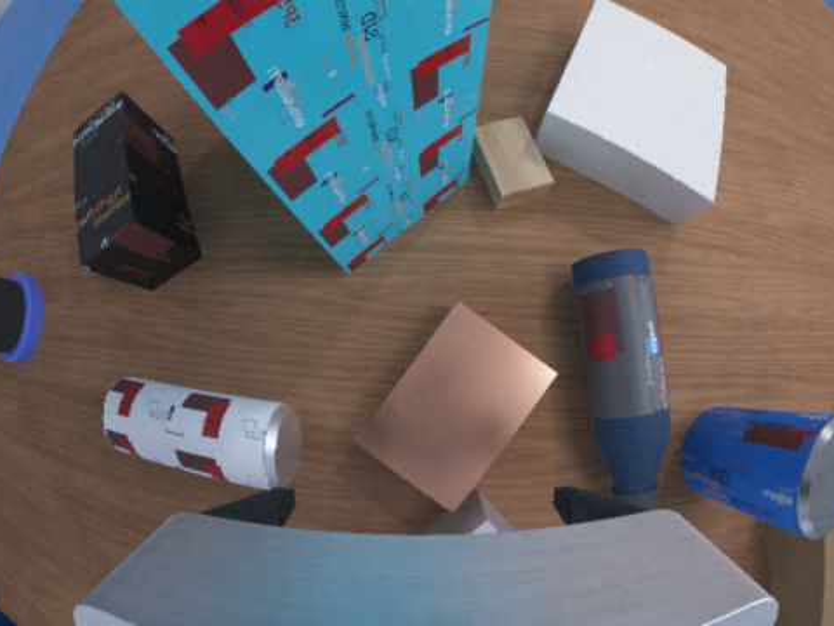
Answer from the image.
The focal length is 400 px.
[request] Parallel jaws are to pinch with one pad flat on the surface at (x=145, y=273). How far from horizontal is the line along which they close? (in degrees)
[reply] 0
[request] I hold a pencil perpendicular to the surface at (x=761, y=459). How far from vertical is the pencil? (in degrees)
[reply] 90
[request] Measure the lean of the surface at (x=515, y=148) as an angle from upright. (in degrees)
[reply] 90
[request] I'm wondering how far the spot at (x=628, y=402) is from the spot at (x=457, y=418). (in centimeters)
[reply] 9.4
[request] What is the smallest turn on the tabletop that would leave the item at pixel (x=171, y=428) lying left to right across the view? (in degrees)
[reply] 4
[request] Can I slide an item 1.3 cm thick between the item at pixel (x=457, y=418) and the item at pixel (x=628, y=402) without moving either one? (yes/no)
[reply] yes
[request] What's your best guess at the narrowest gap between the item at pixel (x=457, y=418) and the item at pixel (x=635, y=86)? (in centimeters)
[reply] 12.8
